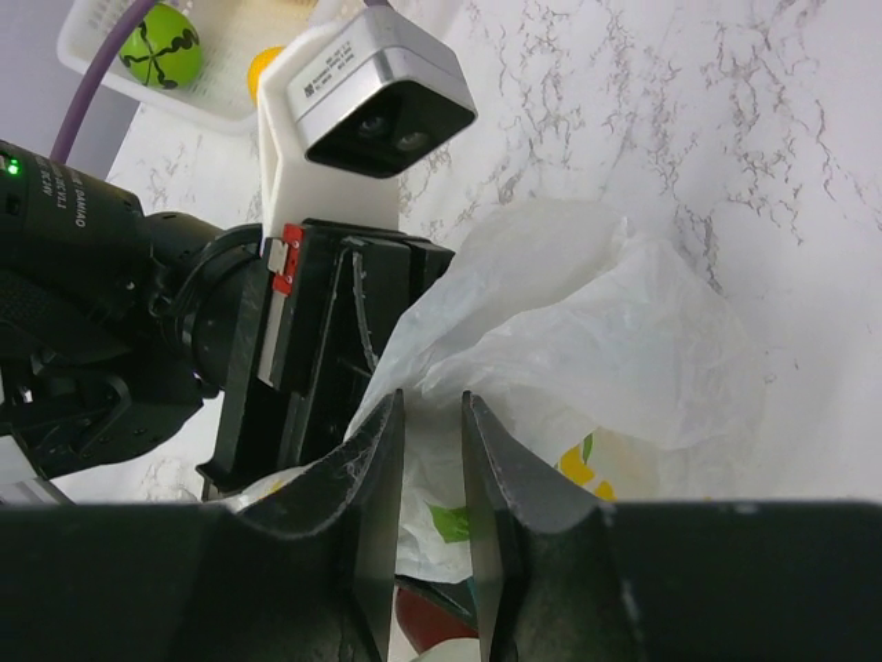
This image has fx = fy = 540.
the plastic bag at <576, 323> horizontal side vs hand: right
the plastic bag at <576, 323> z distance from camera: 0.16m
